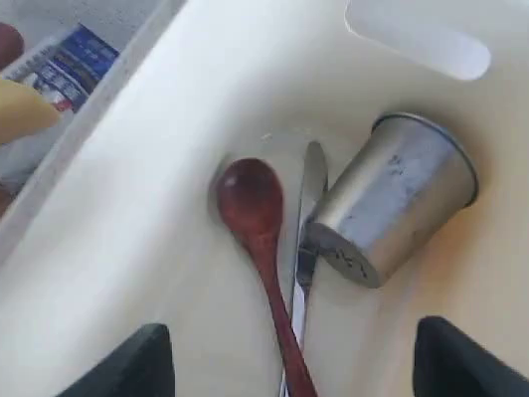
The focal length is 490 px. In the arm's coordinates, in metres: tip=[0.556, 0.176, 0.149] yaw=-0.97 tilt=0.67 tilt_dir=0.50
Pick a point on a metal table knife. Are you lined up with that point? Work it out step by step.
Metal table knife: pixel (315, 169)
Spot straight below the gripper: (257, 369)
Gap right in the picture: about 0.035 m
Gap up in the picture: about 0.130 m
Picture right, in the arm's axes = (cos(yaw), sin(yaw)) = (cos(-0.97), sin(-0.97)) = (0.565, -0.825)
Picture up, in the arm's axes = (-sin(yaw), cos(yaw)) = (0.825, 0.565)
Move = gap right * picture right + gap up * picture up = 0.035 * (0.565, -0.825) + 0.130 * (0.825, 0.565) = (0.127, 0.045) m
Goal = tip + move = (0.556, 0.176) + (0.127, 0.045) = (0.683, 0.221) m
Length of the move = sqrt(0.127^2 + 0.045^2) = 0.135 m
Lined up (within 0.02 m)? 0.135 >= 0.02, so no
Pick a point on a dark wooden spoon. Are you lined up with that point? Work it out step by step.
Dark wooden spoon: pixel (250, 188)
Spot straight below the gripper: (257, 369)
Gap right in the picture: about -0.009 m
Gap up in the picture: about 0.108 m
Picture right, in the arm's axes = (cos(yaw), sin(yaw)) = (cos(-0.97), sin(-0.97)) = (0.565, -0.825)
Picture up, in the arm's axes = (-sin(yaw), cos(yaw)) = (0.825, 0.565)
Move = gap right * picture right + gap up * picture up = -0.009 * (0.565, -0.825) + 0.108 * (0.825, 0.565) = (0.084, 0.068) m
Goal = tip + move = (0.556, 0.176) + (0.084, 0.068) = (0.640, 0.244) m
Length of the move = sqrt(0.084^2 + 0.068^2) = 0.108 m
Lined up (within 0.02 m)? 0.108 >= 0.02, so no
